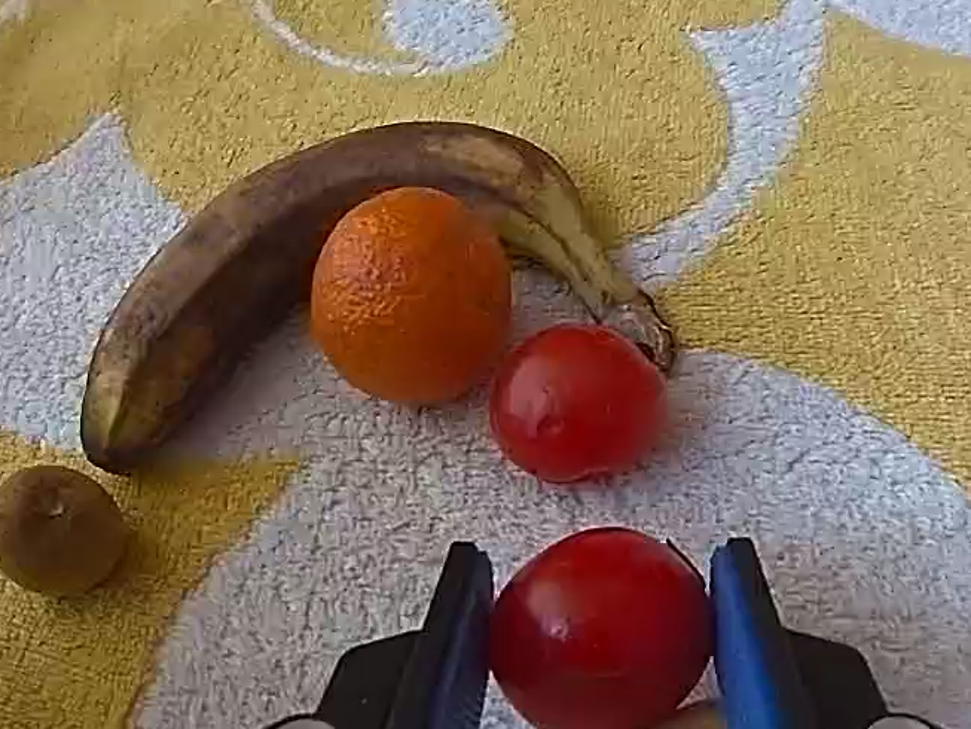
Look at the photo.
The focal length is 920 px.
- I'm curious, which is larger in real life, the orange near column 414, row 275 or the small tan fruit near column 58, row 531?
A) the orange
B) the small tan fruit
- A
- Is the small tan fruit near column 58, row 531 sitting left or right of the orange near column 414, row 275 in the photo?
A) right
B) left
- B
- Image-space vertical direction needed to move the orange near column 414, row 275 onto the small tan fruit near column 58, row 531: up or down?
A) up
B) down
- B
